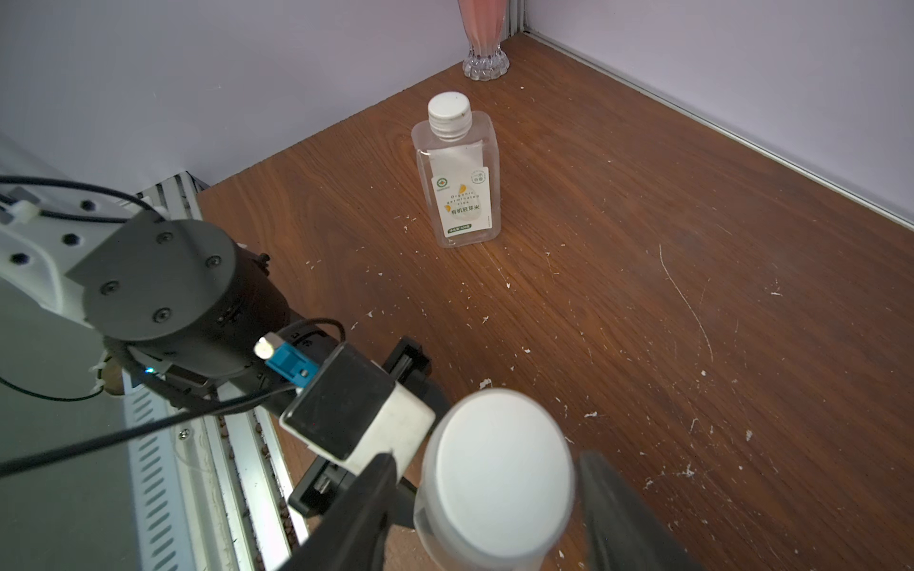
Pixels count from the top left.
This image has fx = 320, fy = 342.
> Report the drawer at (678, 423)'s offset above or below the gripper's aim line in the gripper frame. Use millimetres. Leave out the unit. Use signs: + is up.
Not found.
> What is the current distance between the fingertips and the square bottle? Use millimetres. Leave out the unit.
285
